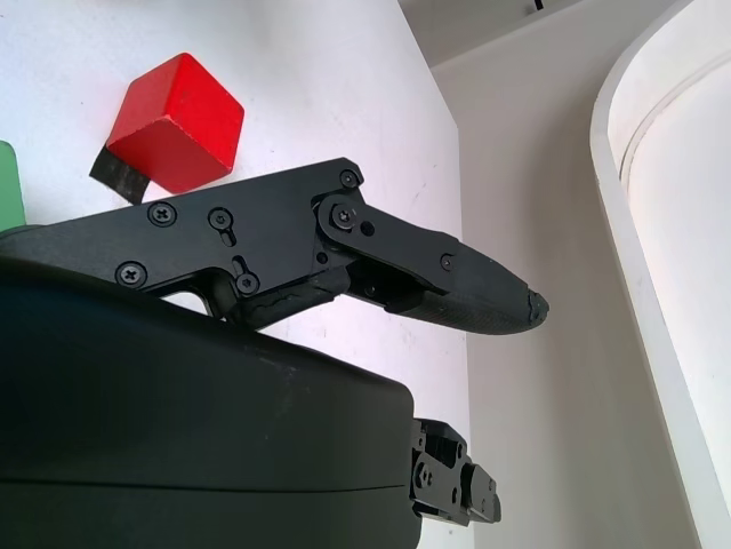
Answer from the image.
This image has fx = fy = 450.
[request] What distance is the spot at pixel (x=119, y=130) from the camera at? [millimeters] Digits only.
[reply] 233
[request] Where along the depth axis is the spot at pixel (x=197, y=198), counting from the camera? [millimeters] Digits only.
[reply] 80
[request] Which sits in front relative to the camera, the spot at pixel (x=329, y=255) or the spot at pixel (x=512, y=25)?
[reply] spot at pixel (x=329, y=255)
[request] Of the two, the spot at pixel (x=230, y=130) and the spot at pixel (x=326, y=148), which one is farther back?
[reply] spot at pixel (x=326, y=148)
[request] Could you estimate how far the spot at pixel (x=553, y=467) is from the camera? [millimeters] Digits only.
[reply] 738
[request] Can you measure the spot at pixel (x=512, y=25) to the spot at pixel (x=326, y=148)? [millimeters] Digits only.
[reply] 1144
